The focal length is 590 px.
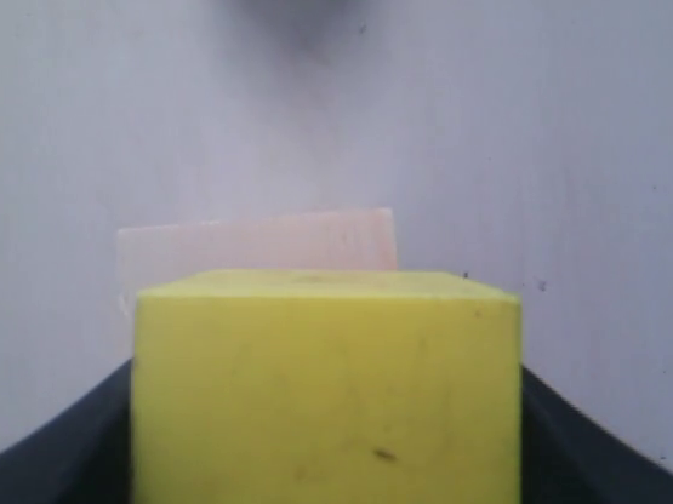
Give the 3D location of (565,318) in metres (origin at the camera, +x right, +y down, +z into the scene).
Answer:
(0.095, 0.027, 0.253)

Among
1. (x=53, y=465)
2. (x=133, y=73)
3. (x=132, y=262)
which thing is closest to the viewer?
(x=53, y=465)

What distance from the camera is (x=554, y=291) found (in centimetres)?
25.3

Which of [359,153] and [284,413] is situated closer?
[284,413]

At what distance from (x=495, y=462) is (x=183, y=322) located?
46 millimetres

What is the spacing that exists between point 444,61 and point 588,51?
6.1cm

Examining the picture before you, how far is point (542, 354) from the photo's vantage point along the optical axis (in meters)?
0.252

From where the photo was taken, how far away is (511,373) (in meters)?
0.084

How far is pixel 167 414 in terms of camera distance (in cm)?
8.2

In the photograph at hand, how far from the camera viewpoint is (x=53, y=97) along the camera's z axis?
0.242 metres

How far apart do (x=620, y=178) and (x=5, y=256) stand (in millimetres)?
255

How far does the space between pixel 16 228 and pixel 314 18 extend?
0.490 feet

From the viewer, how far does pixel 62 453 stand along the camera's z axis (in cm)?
7.4

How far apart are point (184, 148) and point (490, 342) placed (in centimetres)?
19.0

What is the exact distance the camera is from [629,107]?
9.97 inches

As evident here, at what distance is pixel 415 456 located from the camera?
0.080 meters

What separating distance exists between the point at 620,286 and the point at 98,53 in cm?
23.6

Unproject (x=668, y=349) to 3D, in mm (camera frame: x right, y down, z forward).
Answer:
(138, 40, 255)

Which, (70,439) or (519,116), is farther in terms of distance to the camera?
(519,116)

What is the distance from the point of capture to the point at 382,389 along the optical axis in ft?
0.266

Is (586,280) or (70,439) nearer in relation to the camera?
(70,439)

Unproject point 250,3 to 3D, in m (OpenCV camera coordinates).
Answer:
(-0.036, -0.103, 0.245)

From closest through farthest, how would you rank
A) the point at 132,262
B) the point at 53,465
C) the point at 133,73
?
1. the point at 53,465
2. the point at 132,262
3. the point at 133,73
